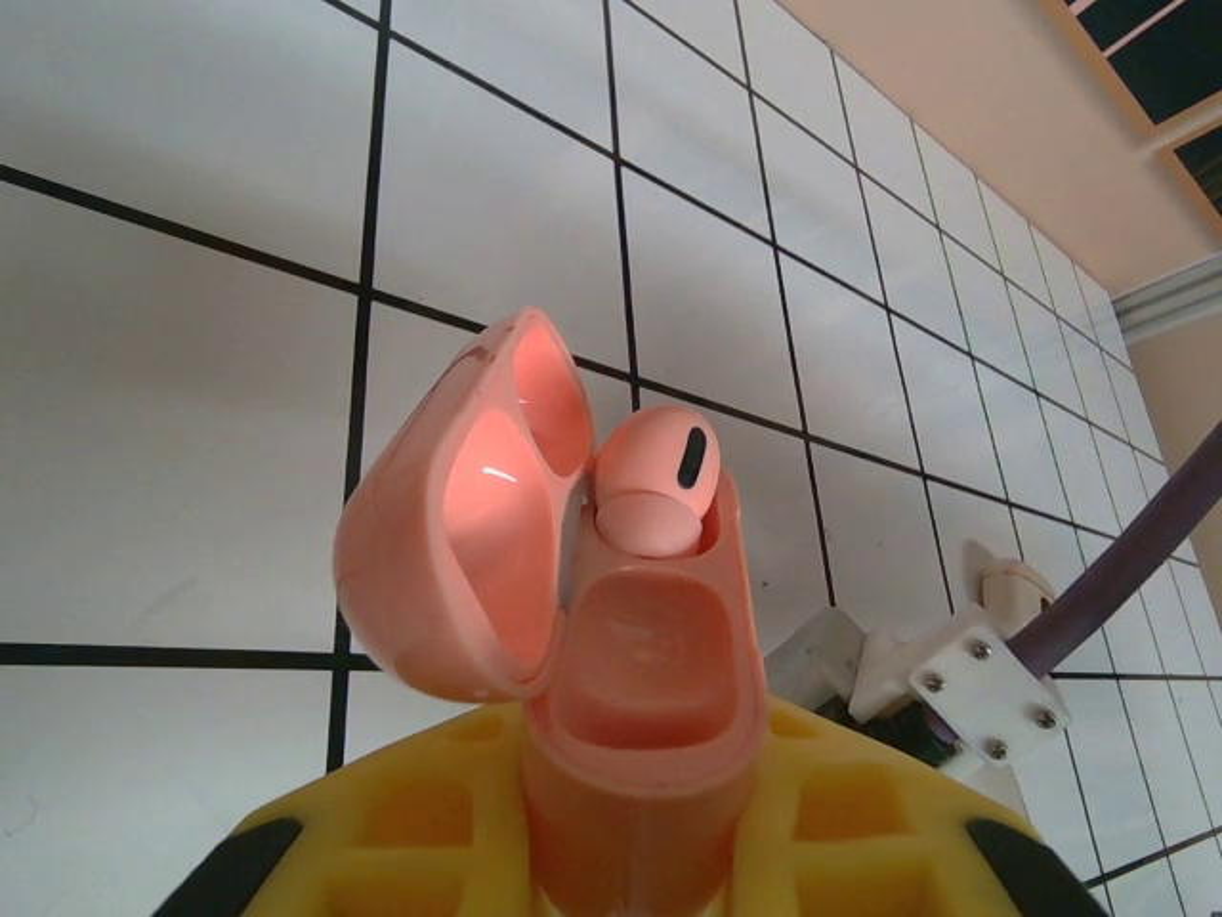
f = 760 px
Question: If someone denied that the pale pink earbud near (x=659, y=463) is nearer the camera than the lid near (x=447, y=539), would they be right or wrong?
Options: wrong | right
Answer: right

Question: Which of the lid near (x=447, y=539) or the pale pink earbud near (x=659, y=463) would a right-to-left scan of the image pass over second?
Options: the pale pink earbud | the lid
Answer: the lid

Question: In an unmirrored copy of the camera image, which side of the pale pink earbud near (x=659, y=463) would the lid near (x=447, y=539) appear on: left or right?
Options: right | left
Answer: left

